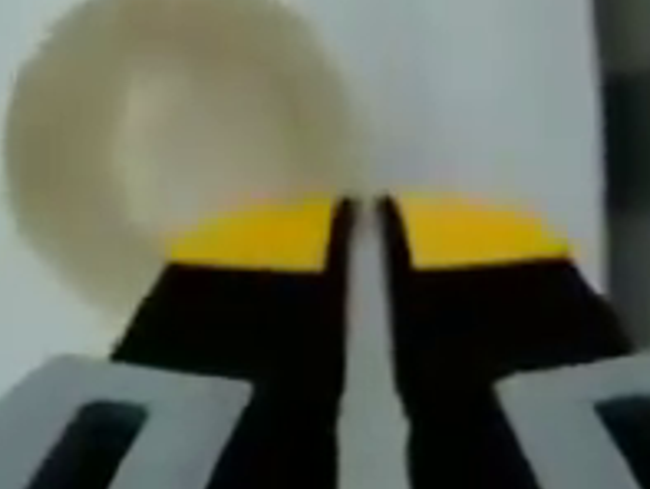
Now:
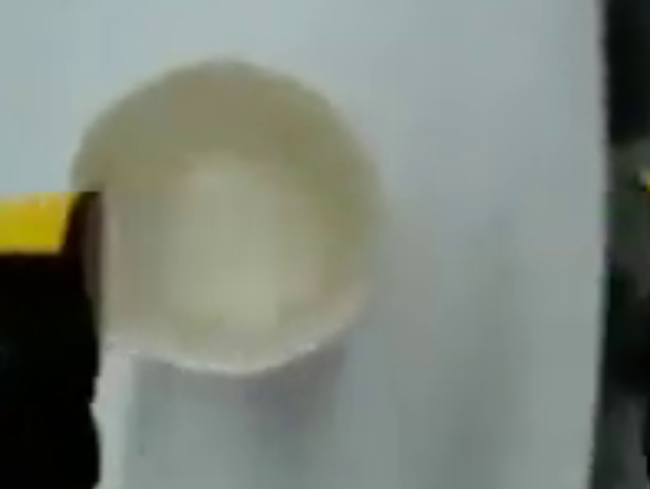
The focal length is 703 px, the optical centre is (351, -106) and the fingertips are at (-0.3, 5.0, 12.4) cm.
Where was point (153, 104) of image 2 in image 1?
[87, 35]
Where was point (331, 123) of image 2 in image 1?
[289, 28]
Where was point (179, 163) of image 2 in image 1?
[120, 105]
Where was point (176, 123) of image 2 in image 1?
[113, 52]
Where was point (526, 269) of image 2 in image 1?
[513, 125]
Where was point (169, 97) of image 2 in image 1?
[104, 26]
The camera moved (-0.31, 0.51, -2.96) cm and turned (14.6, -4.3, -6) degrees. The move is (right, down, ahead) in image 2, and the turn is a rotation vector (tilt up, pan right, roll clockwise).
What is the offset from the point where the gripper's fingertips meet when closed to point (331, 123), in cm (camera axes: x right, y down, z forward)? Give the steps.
Same point in image 1: (289, 28)
Lens distortion: too large to triangulate
Depth ≈ 16.3 cm
Right of the camera ≈ -0.5 cm
Down from the camera ≈ 5.5 cm
From the fingertips = (right, down, depth) - fingertips = (-0.5, 5.5, 16.3) - (-0.3, 5.0, 12.4) = (-0.2, 0.5, 3.9) cm
Between the fingers? no
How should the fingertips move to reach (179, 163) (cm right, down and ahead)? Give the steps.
Same point in image 1: (120, 105)
Lens distortion: too large to triangulate
Depth ≈ 15.4 cm
Right of the camera ≈ -4.1 cm
Down from the camera ≈ 6.3 cm
From the fingertips = (right, down, depth) - fingertips = (-4.1, 6.3, 15.4) - (-0.3, 5.0, 12.4) = (-3.8, 1.3, 3.0) cm
Between the fingers? no
